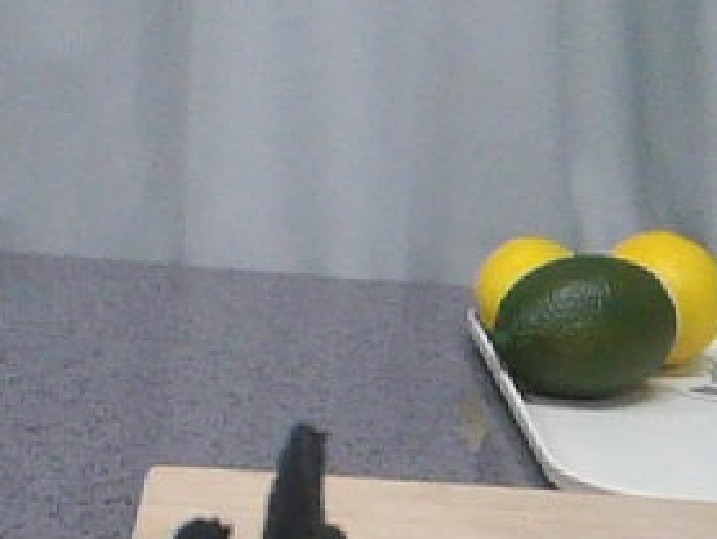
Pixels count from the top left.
Euclidean the point at (421, 91)–the point at (174, 421) (centimetres):
33.7
farther one between the point at (581, 473) and the point at (266, 119):
point at (266, 119)
depth reading for the point at (174, 421) (centimetres):
50.7
nearest pick (the point at (421, 91), the point at (339, 480)):
point at (339, 480)
the point at (135, 217) z-depth (centimetres):
77.2
